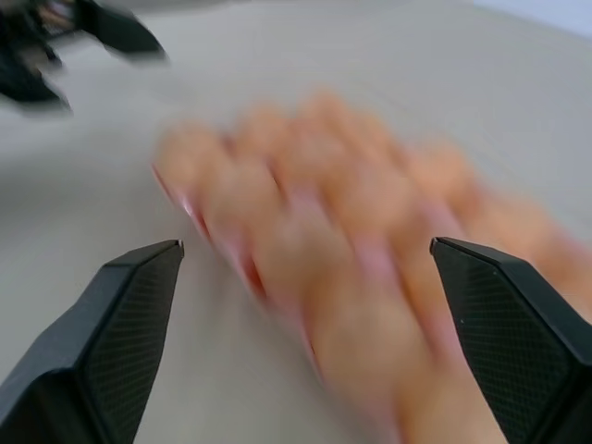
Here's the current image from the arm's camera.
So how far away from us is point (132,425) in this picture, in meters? 0.070 meters.
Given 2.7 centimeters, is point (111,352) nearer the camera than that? No.
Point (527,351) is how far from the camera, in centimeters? Somewhere near 6.3 centimeters.
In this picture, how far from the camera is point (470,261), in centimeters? The camera is 8.4 centimeters from point (470,261).
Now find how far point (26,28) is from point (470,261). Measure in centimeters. Roughly 24.9 centimeters in a straight line.
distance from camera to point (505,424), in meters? 0.069 meters, roughly.
